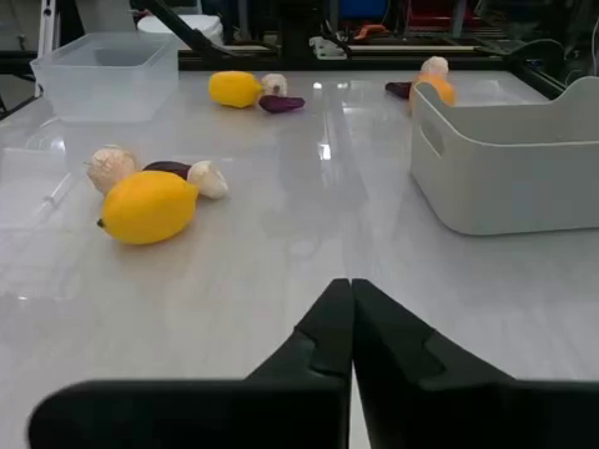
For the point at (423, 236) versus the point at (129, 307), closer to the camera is the point at (129, 307).
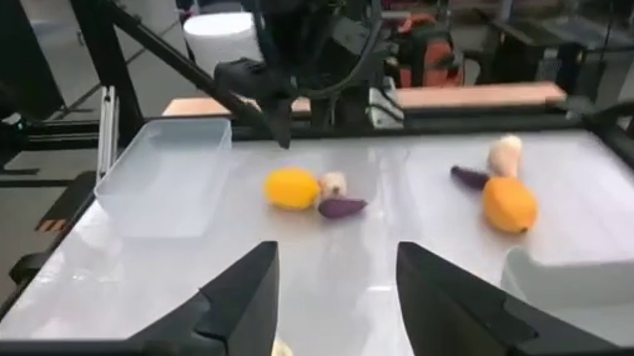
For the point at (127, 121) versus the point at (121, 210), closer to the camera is the point at (121, 210).
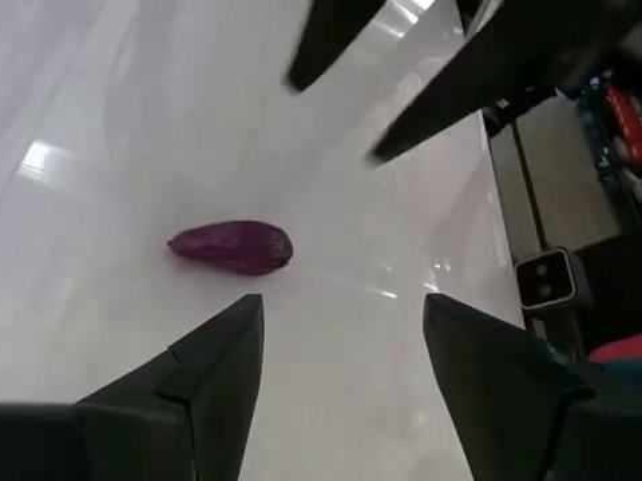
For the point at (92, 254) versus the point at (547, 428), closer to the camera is the point at (547, 428).
